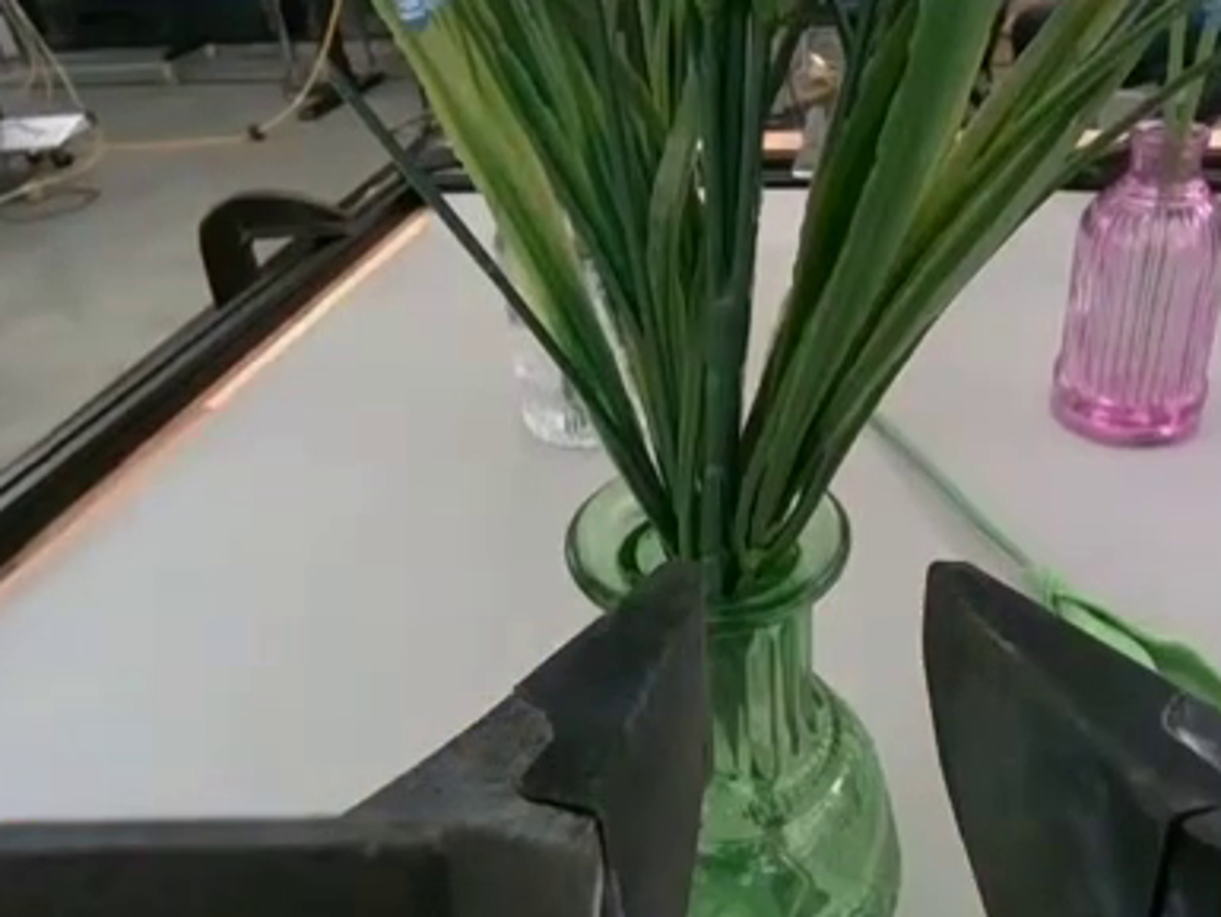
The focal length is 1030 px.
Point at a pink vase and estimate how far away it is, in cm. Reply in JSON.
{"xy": [1149, 264], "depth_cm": 40.8}
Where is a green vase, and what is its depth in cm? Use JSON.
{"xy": [797, 848], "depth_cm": 19.5}
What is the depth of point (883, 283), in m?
0.14
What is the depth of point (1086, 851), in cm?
6.9
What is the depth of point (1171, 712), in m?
0.07
